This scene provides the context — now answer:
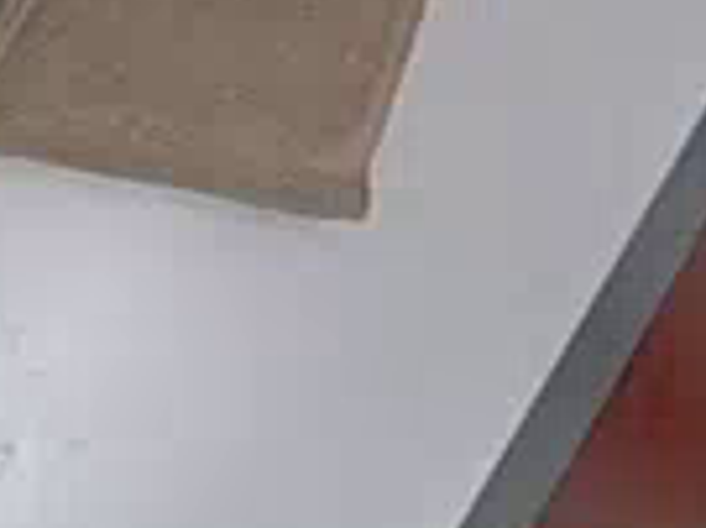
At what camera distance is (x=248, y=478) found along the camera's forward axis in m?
0.46

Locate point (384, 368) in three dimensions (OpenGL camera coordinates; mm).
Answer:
(12, -43, -490)

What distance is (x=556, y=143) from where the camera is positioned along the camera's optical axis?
51.0cm

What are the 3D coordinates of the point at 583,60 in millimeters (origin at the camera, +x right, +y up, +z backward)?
(100, 90, -499)

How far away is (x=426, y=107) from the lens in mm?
448

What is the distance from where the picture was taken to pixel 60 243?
1.197ft

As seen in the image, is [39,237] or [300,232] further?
[300,232]

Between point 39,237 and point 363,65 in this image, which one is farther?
point 363,65

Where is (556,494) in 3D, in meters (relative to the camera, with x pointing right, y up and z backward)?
(0.389, -0.439, -2.280)

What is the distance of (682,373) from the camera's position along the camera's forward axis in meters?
2.42

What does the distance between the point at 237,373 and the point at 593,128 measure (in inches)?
8.03

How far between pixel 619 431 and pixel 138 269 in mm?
2068

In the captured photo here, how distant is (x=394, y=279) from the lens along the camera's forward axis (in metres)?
0.47

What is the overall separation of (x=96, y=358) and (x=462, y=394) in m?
0.20

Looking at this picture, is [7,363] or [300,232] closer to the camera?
[7,363]

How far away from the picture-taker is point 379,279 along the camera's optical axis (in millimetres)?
467

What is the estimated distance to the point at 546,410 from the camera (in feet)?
7.03

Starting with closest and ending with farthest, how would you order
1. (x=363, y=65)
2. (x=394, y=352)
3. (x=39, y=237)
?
(x=39, y=237)
(x=363, y=65)
(x=394, y=352)

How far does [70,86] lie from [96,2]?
2.7 centimetres

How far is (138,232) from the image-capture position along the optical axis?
38.3 cm

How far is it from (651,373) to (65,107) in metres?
2.13

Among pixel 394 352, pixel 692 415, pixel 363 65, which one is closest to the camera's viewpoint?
pixel 363 65

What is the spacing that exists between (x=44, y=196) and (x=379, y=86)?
0.13m
